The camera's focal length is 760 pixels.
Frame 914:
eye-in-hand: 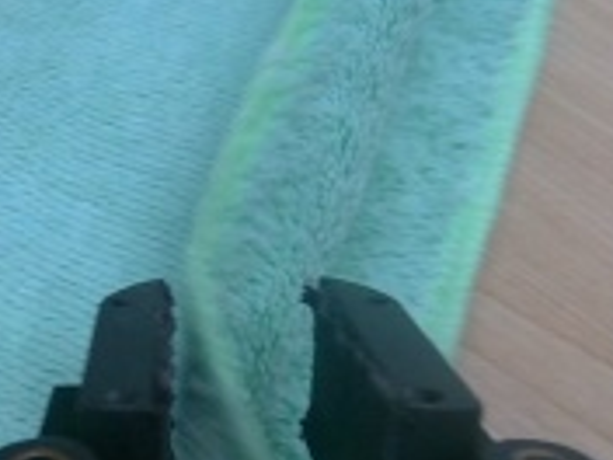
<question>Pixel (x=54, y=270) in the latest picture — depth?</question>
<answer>13.2 centimeters</answer>
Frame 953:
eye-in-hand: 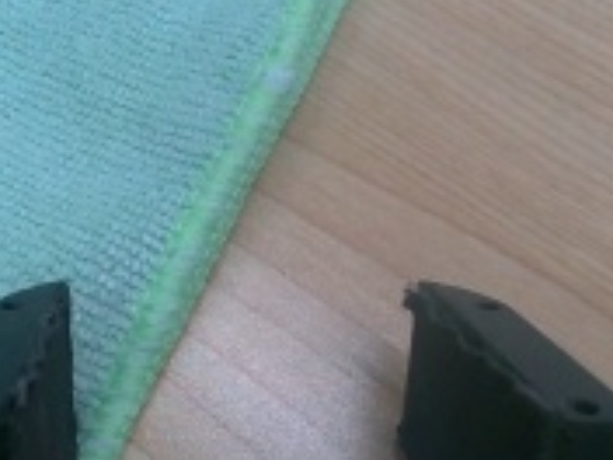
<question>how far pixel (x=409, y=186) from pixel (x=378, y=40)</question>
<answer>3.2 centimeters</answer>
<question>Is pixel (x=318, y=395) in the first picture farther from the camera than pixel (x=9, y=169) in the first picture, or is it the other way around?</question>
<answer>pixel (x=9, y=169) in the first picture</answer>
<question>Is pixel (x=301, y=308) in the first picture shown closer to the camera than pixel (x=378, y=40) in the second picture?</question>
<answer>yes</answer>
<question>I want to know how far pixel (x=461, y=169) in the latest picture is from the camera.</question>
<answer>13.5 centimeters</answer>
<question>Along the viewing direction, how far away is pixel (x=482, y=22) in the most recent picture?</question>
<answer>15.2 centimeters</answer>
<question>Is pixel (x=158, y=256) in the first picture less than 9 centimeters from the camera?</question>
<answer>no</answer>
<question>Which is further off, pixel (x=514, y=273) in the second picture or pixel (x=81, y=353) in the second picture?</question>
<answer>pixel (x=514, y=273) in the second picture</answer>
